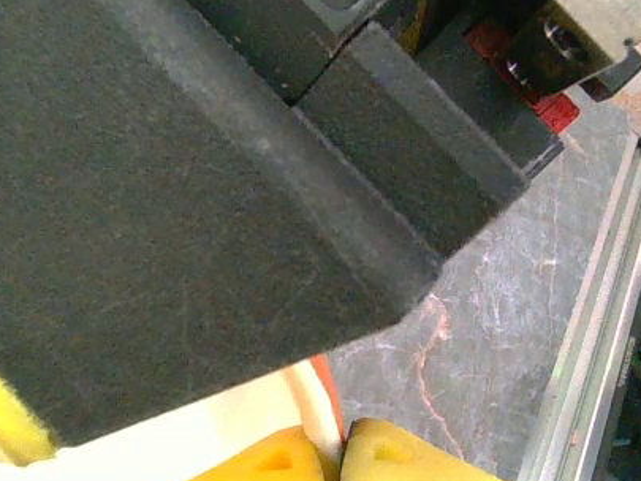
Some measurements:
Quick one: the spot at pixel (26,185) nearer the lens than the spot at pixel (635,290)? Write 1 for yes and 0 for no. 1
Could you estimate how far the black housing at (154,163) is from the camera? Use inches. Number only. 2.0
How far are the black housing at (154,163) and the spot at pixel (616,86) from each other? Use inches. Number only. 2.5
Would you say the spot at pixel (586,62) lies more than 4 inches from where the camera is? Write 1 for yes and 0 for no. 0
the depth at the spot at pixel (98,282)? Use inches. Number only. 2.1
